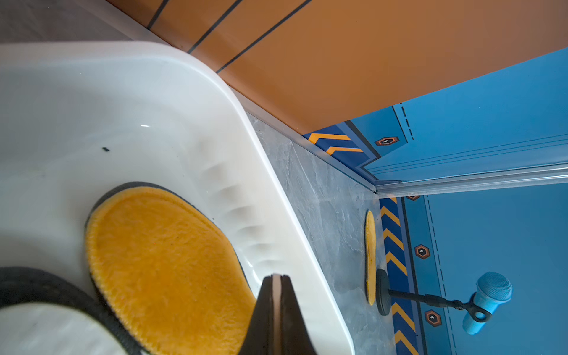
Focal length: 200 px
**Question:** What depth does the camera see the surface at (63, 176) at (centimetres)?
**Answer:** It's roughly 11.7 centimetres from the lens.

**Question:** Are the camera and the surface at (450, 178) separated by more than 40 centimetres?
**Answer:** Yes

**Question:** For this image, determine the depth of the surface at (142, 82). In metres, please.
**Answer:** 0.106 metres.

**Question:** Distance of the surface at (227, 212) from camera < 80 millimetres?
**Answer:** No

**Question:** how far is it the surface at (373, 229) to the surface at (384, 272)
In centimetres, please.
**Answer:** About 13.6 centimetres apart.

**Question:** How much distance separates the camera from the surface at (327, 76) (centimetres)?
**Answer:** 24.4 centimetres, roughly.

